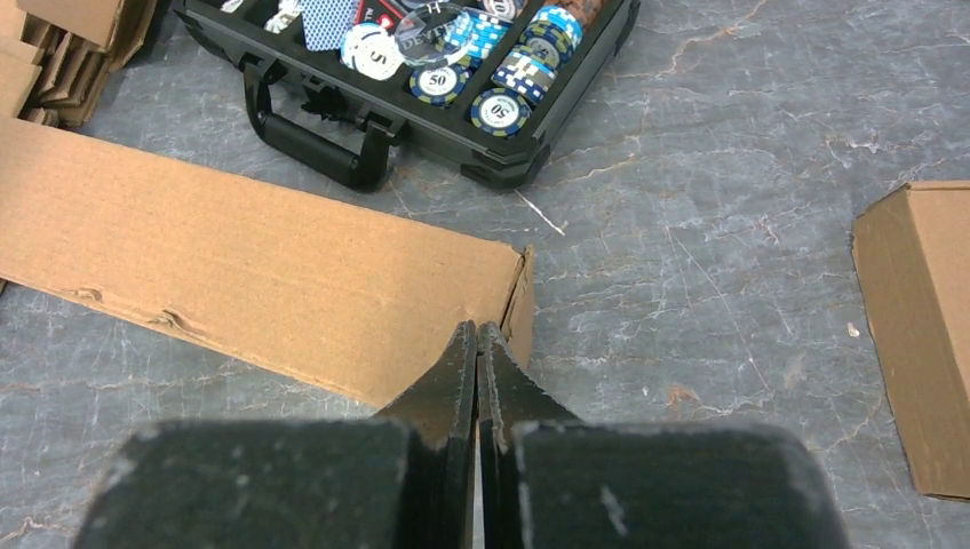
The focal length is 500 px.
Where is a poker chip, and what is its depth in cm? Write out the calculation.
Location: (500, 108)
Endpoints: (476, 99), (524, 123)
Apparent size = sqrt((524 - 476)**2 + (123 - 99)**2) = 54 px
Actual size ~ 3.9 cm
Depth = focal length * actual size / apparent size = 500 * 3.9 / 54 = 36.1 cm
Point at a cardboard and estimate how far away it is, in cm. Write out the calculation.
Location: (911, 251)
Endpoints: (911, 184), (911, 472)
Apparent size = 472 - 184 = 288 px
Actual size ~ 17.3 cm
Depth = focal length * actual size / apparent size = 500 * 17.3 / 288 = 30.0 cm
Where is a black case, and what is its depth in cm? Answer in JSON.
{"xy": [372, 103], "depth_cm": 34.8}
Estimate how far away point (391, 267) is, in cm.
16.3
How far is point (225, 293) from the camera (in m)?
0.16
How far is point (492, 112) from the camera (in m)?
0.34
